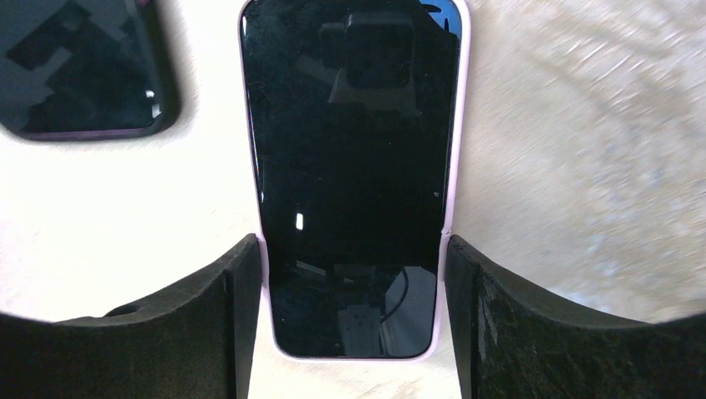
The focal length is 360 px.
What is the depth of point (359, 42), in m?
0.119
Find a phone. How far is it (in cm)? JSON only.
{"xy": [356, 64], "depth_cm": 12.1}
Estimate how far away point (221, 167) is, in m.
0.149
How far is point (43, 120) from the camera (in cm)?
13.7
